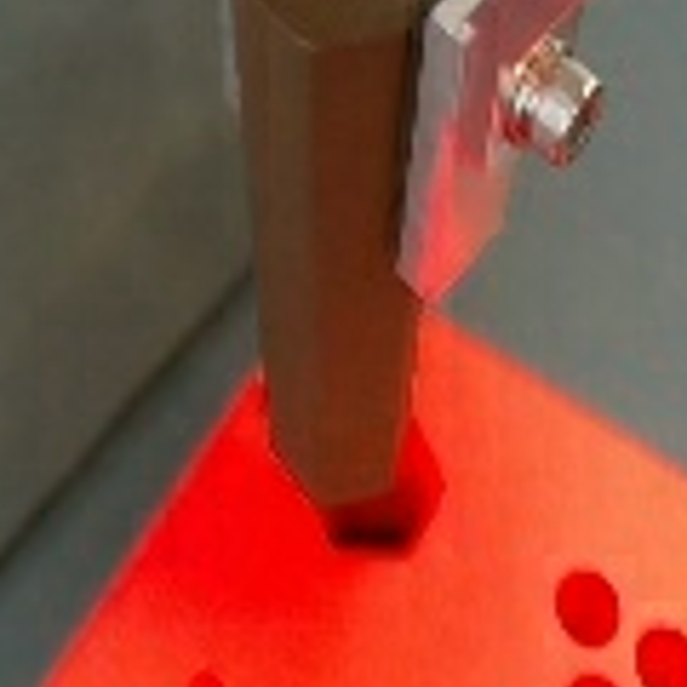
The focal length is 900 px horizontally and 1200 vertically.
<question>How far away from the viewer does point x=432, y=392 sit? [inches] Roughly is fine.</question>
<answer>10 in.</answer>
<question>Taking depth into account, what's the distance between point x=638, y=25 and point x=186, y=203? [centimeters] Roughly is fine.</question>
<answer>Best guess: 21 cm.</answer>
